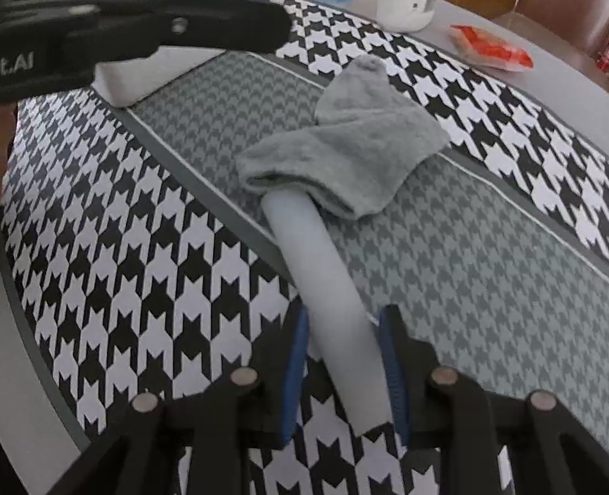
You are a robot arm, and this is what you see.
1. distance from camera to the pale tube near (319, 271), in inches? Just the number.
4.9
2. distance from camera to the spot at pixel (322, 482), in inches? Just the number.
3.7
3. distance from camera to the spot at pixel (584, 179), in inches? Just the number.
6.2
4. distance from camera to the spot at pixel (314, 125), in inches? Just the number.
6.8
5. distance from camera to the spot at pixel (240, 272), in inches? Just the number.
5.2
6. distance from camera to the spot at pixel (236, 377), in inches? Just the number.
3.0
